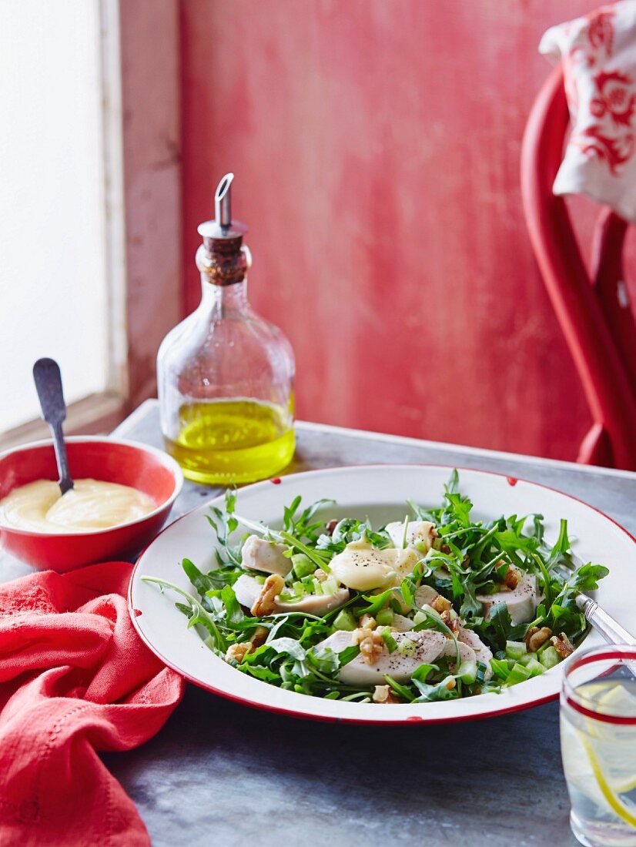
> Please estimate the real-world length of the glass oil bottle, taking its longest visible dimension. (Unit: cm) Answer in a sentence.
I'd guess 21.1cm.
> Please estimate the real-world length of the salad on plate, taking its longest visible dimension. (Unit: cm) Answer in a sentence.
I'd guess 24.9cm.
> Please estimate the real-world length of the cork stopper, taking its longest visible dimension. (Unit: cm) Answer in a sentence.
I'd guess 7.4cm.
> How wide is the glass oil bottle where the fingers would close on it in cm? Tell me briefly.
About 9.2cm, judging by the image.
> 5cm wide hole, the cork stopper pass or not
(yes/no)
yes
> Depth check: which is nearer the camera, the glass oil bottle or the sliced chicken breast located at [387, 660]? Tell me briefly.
The sliced chicken breast.
